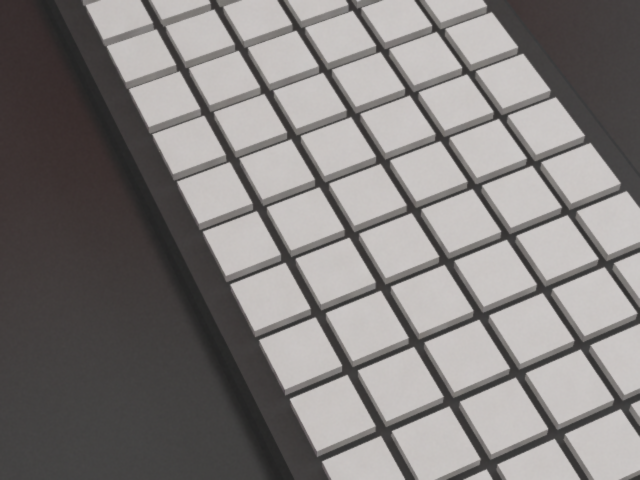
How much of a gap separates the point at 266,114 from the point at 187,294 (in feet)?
0.194

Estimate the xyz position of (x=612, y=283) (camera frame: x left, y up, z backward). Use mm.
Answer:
(-77, -11, -363)

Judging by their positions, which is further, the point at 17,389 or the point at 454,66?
the point at 454,66

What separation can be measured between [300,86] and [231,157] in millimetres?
31

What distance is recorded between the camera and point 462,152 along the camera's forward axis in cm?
38.9

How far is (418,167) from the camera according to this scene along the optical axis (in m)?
0.386

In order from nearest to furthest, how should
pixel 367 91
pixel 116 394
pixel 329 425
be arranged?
pixel 329 425
pixel 116 394
pixel 367 91

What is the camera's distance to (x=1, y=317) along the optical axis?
379 millimetres

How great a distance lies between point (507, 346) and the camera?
0.353 meters

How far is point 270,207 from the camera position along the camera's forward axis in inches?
14.90

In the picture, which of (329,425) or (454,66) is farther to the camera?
(454,66)

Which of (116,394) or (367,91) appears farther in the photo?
(367,91)

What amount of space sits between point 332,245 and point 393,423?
0.054m

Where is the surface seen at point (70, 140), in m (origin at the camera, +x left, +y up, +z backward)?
(0.075, 0.030, -0.415)

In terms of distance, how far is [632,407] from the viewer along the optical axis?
342mm

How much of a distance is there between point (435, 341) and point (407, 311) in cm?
1.1

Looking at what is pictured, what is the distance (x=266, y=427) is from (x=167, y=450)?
1.16 inches

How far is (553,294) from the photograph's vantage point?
0.363 metres

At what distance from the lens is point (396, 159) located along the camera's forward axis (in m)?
0.388

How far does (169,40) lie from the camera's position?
0.419 m

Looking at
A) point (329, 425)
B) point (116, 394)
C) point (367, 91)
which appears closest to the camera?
point (329, 425)

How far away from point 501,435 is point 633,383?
1.46 inches

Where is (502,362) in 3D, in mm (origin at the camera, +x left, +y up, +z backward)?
(-46, -31, -349)
